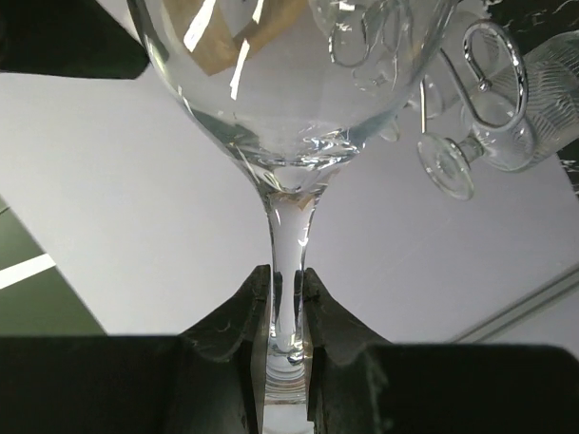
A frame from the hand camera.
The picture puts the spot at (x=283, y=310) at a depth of 113 millimeters.
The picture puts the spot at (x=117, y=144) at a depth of 669 millimeters.
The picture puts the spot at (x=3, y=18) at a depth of 146 millimeters.
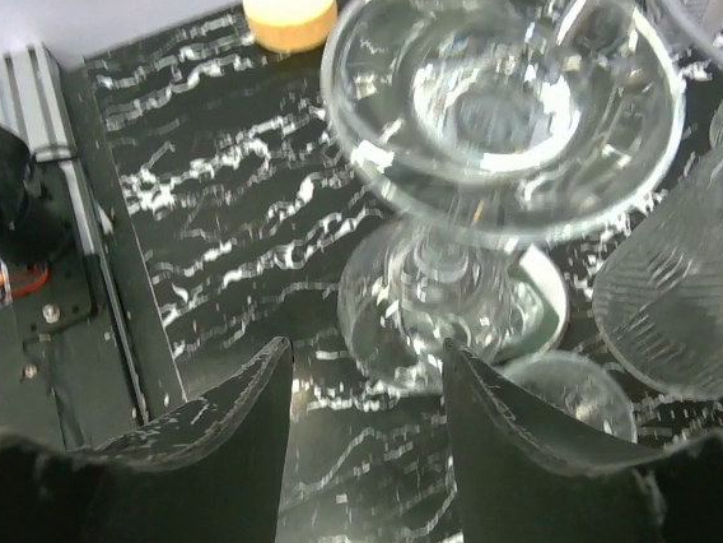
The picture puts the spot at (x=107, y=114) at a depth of 591 millimeters.
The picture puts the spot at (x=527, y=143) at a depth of 105 millimeters.
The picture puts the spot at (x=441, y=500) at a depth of 376 millimeters.
